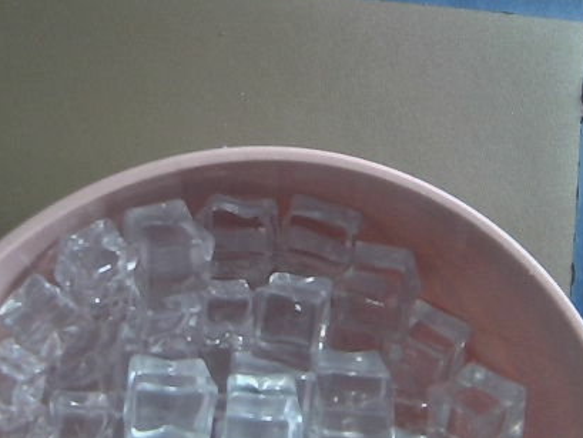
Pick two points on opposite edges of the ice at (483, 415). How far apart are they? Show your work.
True span ≈ 2.8 cm
Edge pixels: (429, 415), (523, 415)
Apparent span = 523 - 429 = 94 px
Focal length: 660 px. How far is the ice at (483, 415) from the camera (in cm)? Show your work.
Depth = focal length · true span / apparent span = 660 · 2.8 / 94 = 19.7 cm
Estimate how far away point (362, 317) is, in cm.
21.4
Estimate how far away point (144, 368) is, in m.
0.20
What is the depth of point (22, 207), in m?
0.26
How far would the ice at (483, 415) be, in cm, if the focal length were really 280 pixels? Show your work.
Depth = focal length · true span / apparent span = 280 · 2.8 / 94 = 8.3 cm
